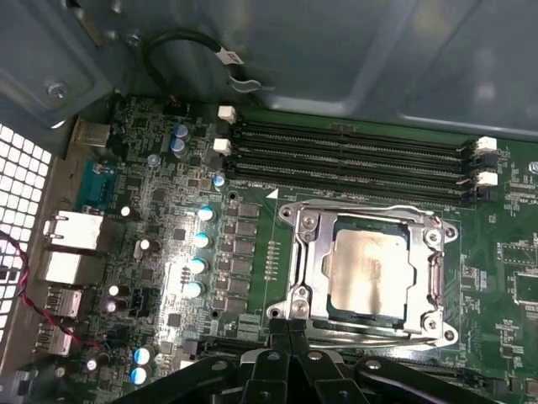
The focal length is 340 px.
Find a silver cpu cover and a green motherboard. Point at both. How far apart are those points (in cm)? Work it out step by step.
Silver cpu cover: pixel (365, 281), depth ≈ 17.6 cm
Green motherboard: pixel (490, 295), depth ≈ 18.3 cm
Offset in the image plane ≈ 7.2 cm
Depth offset = 18.3 − 17.6 = 0.7 cm
Distance = √(offset in the image plane² + depth offset²) = √(7.2² + 0.7²) = 7.2 cm
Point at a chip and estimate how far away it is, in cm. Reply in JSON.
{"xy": [174, 319], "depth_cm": 17.8}
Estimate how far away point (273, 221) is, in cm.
19.0
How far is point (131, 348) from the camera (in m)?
0.17
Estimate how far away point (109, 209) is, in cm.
19.0
